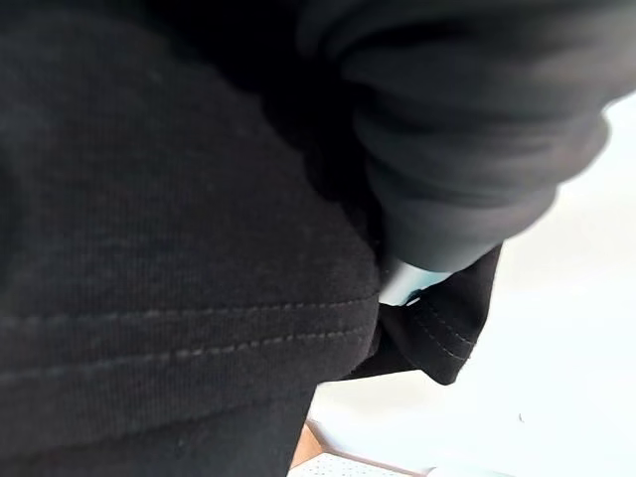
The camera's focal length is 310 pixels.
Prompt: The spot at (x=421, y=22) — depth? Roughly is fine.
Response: 2 inches

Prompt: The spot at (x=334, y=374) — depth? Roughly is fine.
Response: 3 inches

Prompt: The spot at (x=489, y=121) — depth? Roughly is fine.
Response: 2 inches

